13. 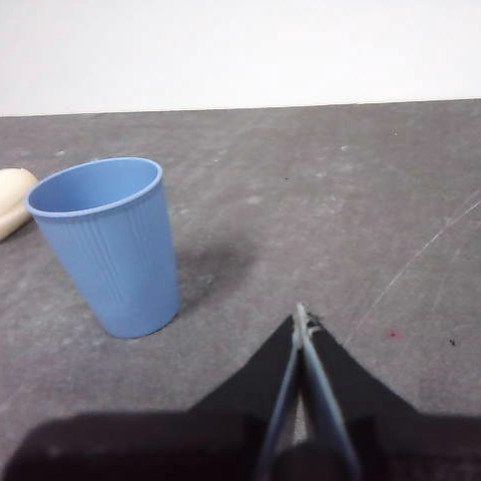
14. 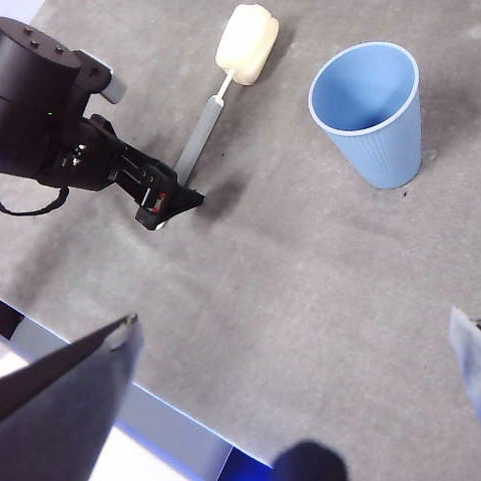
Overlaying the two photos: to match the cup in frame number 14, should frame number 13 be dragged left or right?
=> right
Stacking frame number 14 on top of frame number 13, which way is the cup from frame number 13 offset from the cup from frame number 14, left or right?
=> left
